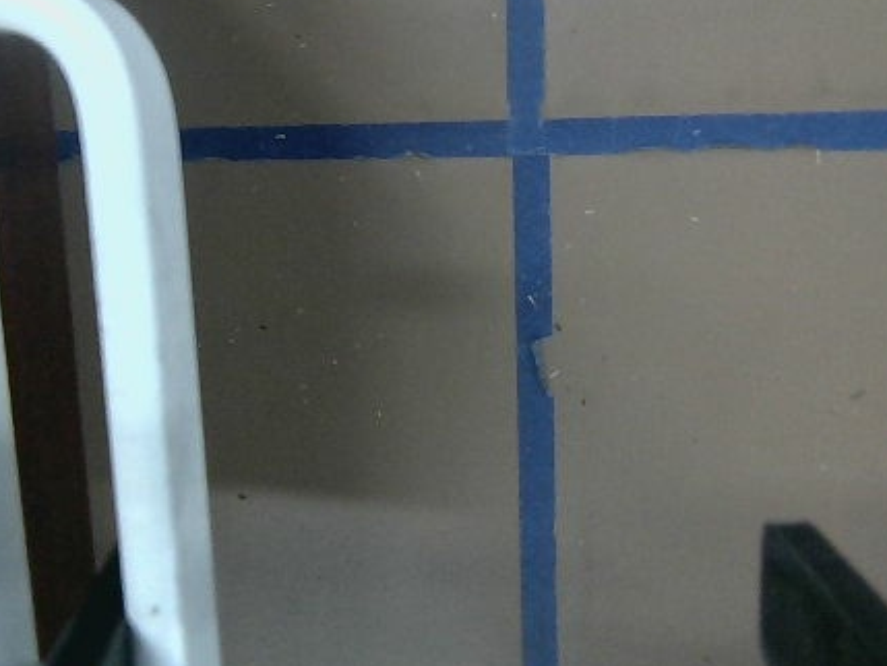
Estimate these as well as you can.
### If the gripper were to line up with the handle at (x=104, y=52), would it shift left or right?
The answer is left.

